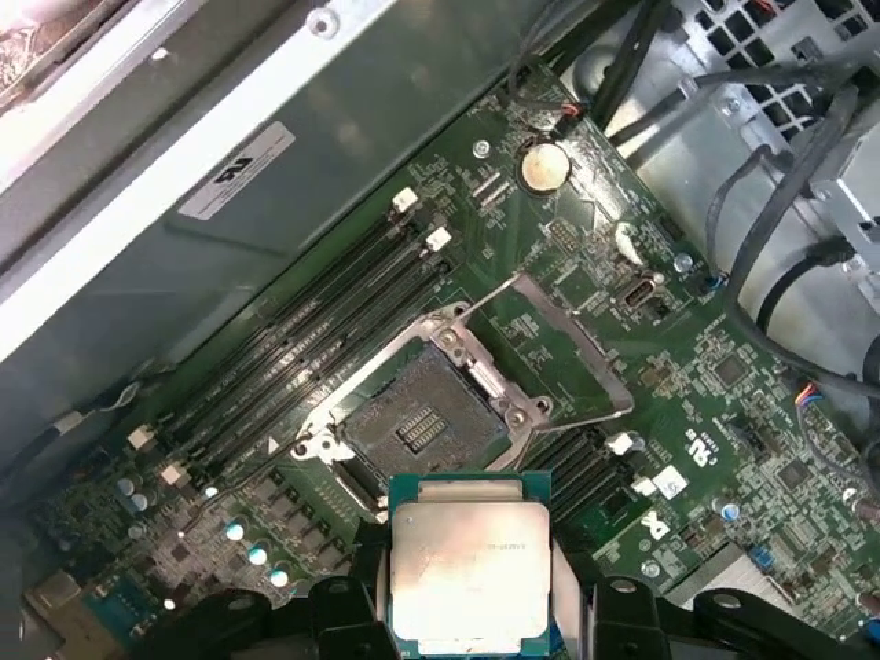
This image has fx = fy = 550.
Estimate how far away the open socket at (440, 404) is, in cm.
24.3
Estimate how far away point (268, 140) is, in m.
0.122
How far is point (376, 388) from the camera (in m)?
0.242
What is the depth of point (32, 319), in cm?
8.9
